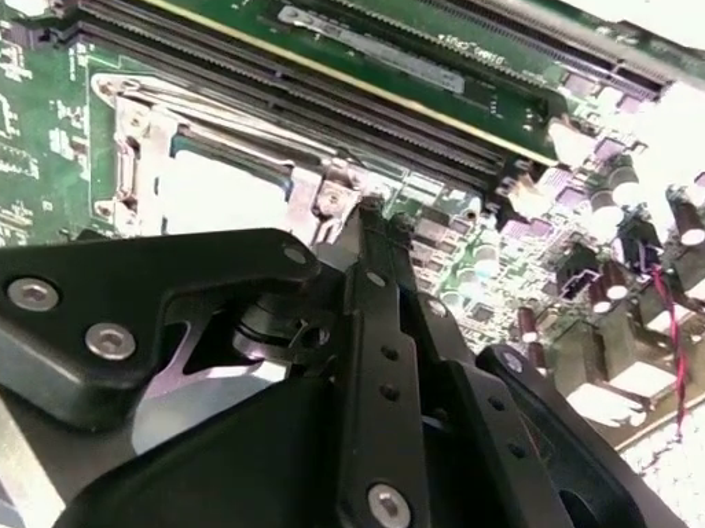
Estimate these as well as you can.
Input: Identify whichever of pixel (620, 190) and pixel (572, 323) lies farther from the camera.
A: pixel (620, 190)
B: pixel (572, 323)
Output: B
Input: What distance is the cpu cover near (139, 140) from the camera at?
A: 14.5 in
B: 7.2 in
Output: B
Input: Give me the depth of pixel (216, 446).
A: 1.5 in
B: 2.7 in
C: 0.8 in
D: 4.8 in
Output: B
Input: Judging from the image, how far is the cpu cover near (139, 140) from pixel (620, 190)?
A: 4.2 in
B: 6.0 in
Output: B
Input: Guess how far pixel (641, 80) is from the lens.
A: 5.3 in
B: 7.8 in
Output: A
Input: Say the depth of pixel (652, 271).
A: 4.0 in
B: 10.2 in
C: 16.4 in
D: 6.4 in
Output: D
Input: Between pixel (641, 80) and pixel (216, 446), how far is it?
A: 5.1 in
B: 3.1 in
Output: A
